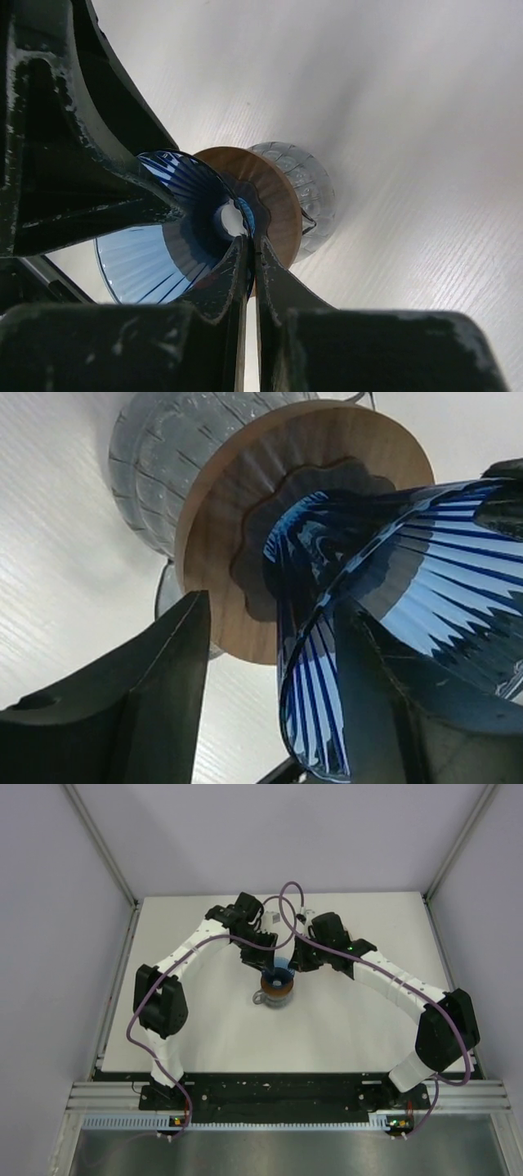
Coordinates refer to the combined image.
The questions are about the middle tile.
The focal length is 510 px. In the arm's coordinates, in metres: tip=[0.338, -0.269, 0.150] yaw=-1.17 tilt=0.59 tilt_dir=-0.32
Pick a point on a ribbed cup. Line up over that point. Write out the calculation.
Ribbed cup: at (181, 426)
Spot straight below the gripper: (246, 579)
Gap right in the picture ≈ -0.001 m
Gap up in the picture ≈ 0.036 m
Picture right, in the arm's axes = (cos(yaw), sin(yaw)) = (cos(-1.17), sin(-1.17)) = (0.390, -0.921)
Picture up, in the arm's axes = (-sin(yaw), cos(yaw)) = (0.921, 0.390)
Move = gap right × picture right + gap up × picture up = -0.001 × (0.390, -0.921) + 0.036 × (0.921, 0.390) = (0.033, 0.015) m
New position = tip + move = (0.338, -0.269) + (0.033, 0.015) = (0.371, -0.254) m
Distance to move = √(0.033² + 0.015²) = 0.036 m
Lined up already (within 0.02 m)? 0.036 ≥ 0.02, so no
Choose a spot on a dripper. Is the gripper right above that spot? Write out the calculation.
Dripper: at (457, 583)
Spot straight below the gripper: (246, 579)
Gap right in the picture ≈ 0.062 m
Gap up in the picture ≈ -0.001 m
Picture right, in the arm's axes = (cos(yaw), sin(yaw)) = (cos(-1.17), sin(-1.17)) = (0.390, -0.921)
Picture up, in the arm's axes = (-sin(yaw), cos(yaw)) = (0.921, 0.390)
Move = gap right × picture right + gap up × picture up = 0.062 × (0.390, -0.921) + (-0.001) × (0.921, 0.390) = (0.023, -0.057) m
New position = tip + move = (0.338, -0.269) + (0.023, -0.057) = (0.361, -0.326) m
Distance to move = √(0.023² + (-0.057)²) = 0.061 m
Lined up (within 0.02 m)? 0.061 ≥ 0.02, so no
